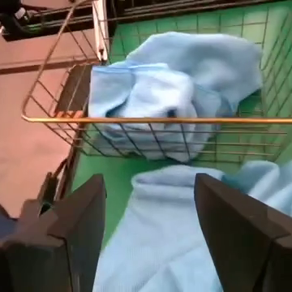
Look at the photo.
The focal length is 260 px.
The Euclidean distance from the gripper fingertips to the copper basket at <190, 120> is 14 centimeters.
